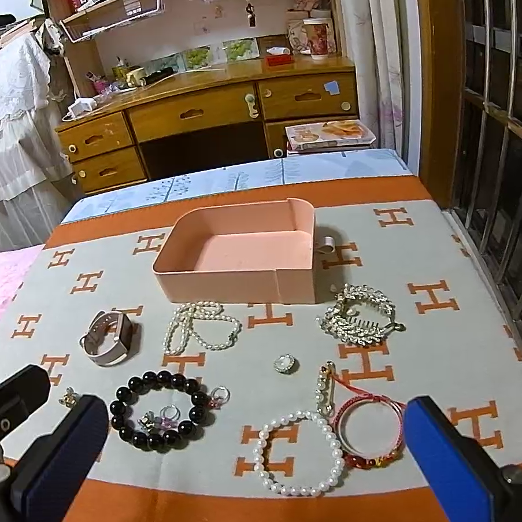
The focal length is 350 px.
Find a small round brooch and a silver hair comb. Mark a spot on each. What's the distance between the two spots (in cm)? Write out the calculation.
Small round brooch: at (284, 363), depth ≈ 31.3 cm
Silver hair comb: at (361, 319), depth ≈ 33.6 cm
Offset in the image plane ≈ 8.6 cm
Depth offset = 33.6 - 31.3 = 2.3 cm
Straight-line distance = sqrt(offset in the image plane^2 + depth offset^2) = sqrt(8.6^2 + 2.3^2) = 8.9 cm
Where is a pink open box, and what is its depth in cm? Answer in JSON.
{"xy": [236, 256], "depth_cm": 43.6}
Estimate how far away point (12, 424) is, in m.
0.105
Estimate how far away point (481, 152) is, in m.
0.715
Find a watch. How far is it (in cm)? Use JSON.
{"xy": [109, 340], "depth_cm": 37.9}
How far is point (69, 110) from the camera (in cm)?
118.0
